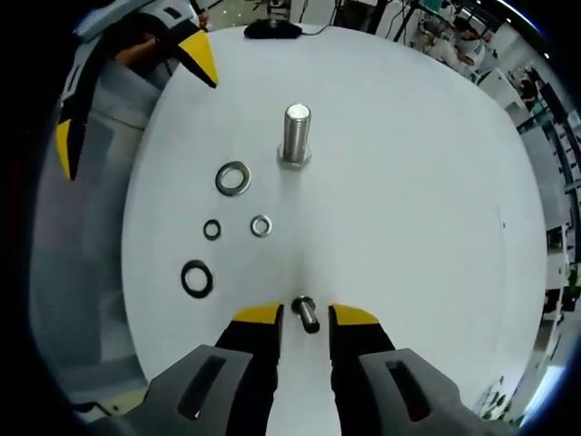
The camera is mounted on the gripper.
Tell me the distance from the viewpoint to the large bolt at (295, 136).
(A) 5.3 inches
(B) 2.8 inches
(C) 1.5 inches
A
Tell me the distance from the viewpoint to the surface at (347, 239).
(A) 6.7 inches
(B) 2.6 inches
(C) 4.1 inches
A
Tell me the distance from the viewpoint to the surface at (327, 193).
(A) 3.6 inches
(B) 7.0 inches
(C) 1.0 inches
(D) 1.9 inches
B
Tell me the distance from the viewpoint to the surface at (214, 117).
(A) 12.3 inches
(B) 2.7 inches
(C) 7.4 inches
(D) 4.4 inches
C
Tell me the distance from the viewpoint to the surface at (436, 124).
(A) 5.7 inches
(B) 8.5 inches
B
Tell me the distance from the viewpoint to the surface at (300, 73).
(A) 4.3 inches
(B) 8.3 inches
B
